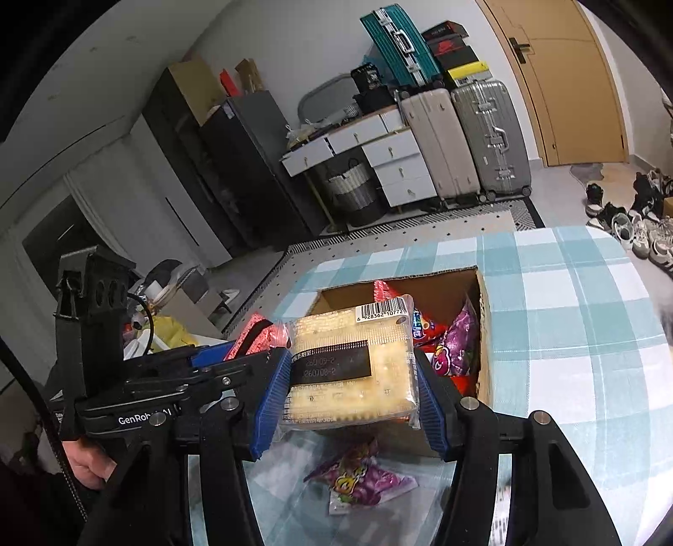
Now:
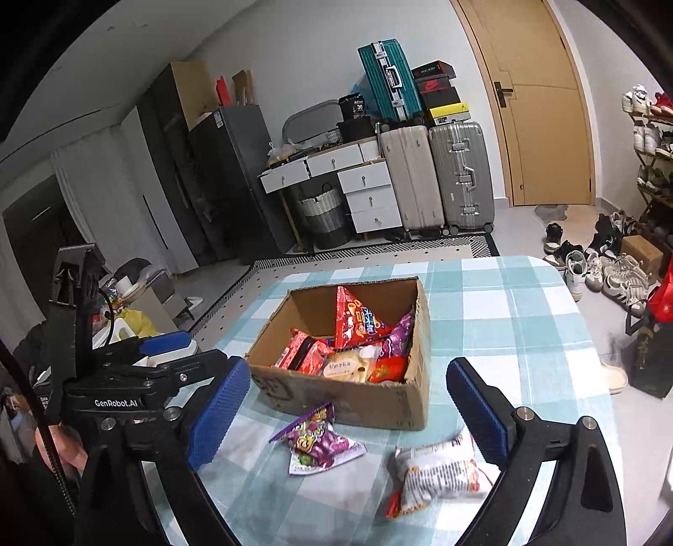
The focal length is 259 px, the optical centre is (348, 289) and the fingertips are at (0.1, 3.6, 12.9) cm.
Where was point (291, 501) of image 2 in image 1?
[332, 540]
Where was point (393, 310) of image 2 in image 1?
[443, 303]
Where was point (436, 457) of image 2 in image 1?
[501, 508]
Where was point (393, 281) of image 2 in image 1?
[446, 272]
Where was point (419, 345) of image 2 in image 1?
[487, 361]
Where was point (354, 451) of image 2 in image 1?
[404, 486]
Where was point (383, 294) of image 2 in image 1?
[434, 288]
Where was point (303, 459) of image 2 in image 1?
[344, 498]
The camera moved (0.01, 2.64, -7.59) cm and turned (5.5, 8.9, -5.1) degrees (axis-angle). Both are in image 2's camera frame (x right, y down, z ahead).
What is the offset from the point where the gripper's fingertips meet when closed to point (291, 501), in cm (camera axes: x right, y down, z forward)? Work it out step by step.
In image 1: (332, 540)
Lens distortion: too large to triangulate
Estimated depth ≈ 21.5 cm
Right of the camera ≈ -6.5 cm
Down from the camera ≈ 24.1 cm
Offset = (right, down, depth) − fingertips = (-6.5, 24.1, 21.5) − (0.1, 3.6, 12.9) = (-6.6, 20.5, 8.6) cm
Between the fingers? no
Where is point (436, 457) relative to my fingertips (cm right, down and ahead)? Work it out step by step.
In image 1: (501, 508)
Lens distortion: too large to triangulate
Estimated depth ≈ 18.4 cm
Right of the camera ≈ 7.8 cm
Down from the camera ≈ 14.9 cm
Offset = (right, down, depth) − fingertips = (7.8, 14.9, 18.4) − (0.1, 3.6, 12.9) = (7.7, 11.3, 5.5) cm
Between the fingers? no
